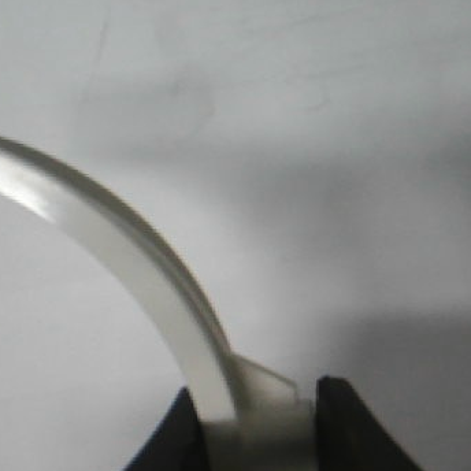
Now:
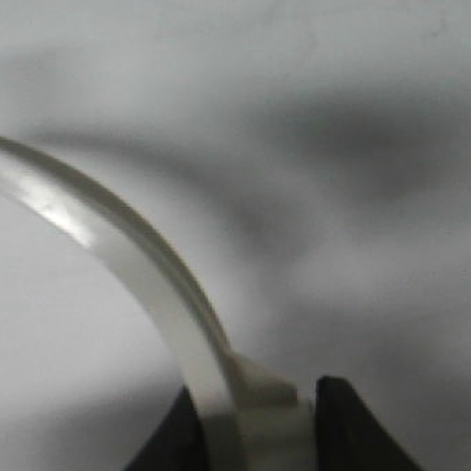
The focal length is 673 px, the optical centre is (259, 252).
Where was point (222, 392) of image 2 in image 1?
moved
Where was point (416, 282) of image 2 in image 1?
[290, 322]
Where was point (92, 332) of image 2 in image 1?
[15, 339]
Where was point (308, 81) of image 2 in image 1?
[205, 143]
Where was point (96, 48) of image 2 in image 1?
[34, 110]
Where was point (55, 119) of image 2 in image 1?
out of view
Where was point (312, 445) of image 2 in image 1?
on the gripper
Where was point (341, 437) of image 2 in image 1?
on the gripper
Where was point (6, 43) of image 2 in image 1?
out of view
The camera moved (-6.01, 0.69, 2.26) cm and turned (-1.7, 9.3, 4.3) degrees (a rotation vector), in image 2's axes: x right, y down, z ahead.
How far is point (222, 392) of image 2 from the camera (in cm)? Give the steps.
In image 1: it moved, so can't triangulate
Estimated depth ≈ 9.7 cm
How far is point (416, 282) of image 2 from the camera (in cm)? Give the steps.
In image 1: (290, 322)
Lens distortion: small
Corrected for the turn = (290, 322) rotated by (1.7, -9.3, -4.3) degrees = (185, 304)
Shift in x = 185 - 416 = -231 px
Pixels from centre = 185 - 259 = -74 px
Depth = (focal length * move right - pixels from centre * move ahead) / shift = (673 * (-6.01) - (-74) * 2.26) / (-231) = (-4044.73 - (-167.24)) / (-231) = -3877.49 / (-231) = 16.8 cm
